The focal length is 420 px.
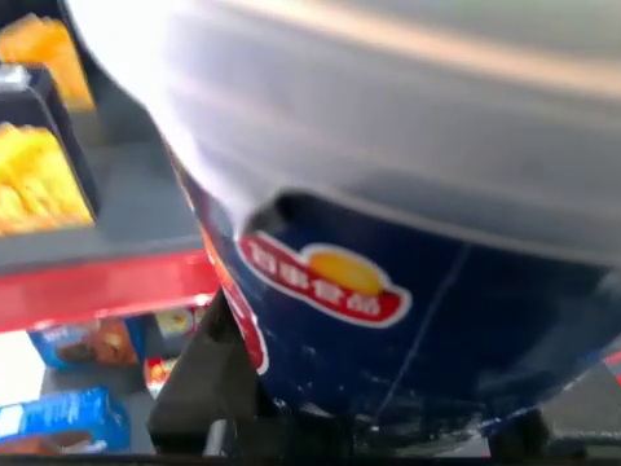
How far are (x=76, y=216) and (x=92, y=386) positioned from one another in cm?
41.8

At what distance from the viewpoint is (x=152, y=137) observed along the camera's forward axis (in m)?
0.39

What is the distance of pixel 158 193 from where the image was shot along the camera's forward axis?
1.114 ft

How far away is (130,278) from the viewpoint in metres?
0.30

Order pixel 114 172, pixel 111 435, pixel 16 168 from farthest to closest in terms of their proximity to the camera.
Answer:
pixel 111 435 → pixel 114 172 → pixel 16 168

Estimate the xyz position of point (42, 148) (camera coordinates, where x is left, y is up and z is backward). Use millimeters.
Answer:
(160, 51, -263)

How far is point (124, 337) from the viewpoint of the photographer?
616 mm

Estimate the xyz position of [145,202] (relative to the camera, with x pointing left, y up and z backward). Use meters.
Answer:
(0.126, 0.023, -0.332)

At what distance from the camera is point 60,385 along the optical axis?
0.62 metres

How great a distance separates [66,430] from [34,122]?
42.6cm

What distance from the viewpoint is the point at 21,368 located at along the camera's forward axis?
0.65 m

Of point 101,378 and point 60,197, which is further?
point 101,378

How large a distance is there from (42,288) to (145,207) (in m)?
0.09

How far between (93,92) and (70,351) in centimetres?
37.9

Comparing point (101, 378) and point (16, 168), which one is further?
point (101, 378)

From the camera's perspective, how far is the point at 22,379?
0.64 metres

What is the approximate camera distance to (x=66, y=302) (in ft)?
0.98

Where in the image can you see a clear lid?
(441,194)
